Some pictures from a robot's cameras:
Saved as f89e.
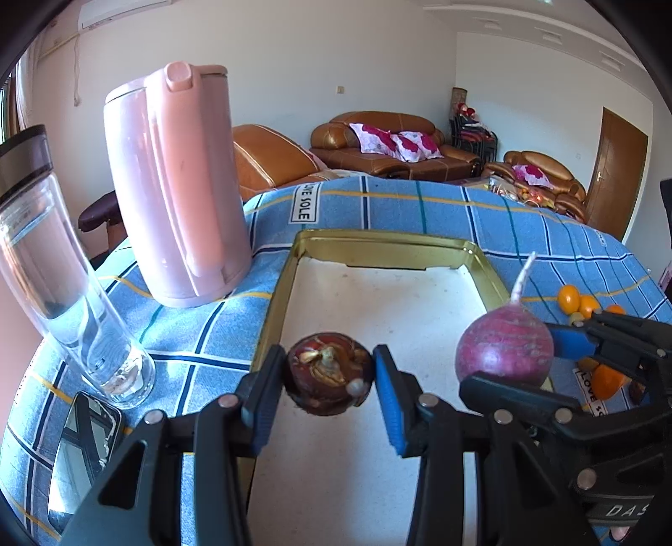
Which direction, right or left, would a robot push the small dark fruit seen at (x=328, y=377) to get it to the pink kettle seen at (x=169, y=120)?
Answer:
left
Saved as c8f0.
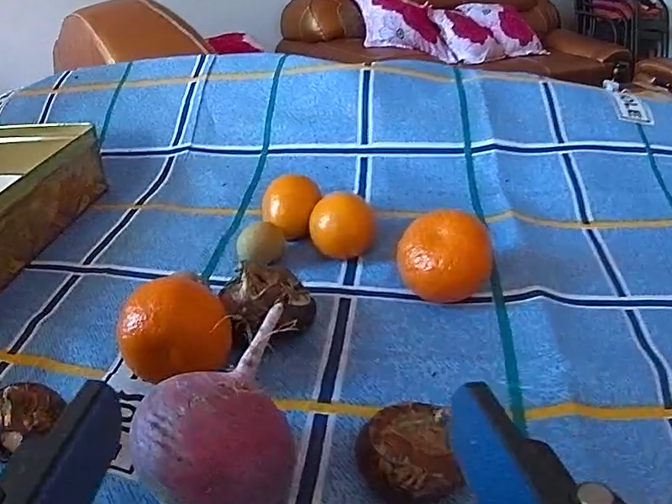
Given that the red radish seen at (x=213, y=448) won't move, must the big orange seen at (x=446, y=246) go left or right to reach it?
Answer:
left
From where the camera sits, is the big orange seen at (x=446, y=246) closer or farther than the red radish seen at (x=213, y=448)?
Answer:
farther
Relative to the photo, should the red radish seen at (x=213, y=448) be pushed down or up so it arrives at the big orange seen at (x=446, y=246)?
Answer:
up
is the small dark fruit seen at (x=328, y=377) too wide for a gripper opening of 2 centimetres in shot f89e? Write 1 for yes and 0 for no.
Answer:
1
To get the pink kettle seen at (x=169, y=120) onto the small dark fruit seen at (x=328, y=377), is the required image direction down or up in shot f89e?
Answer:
down
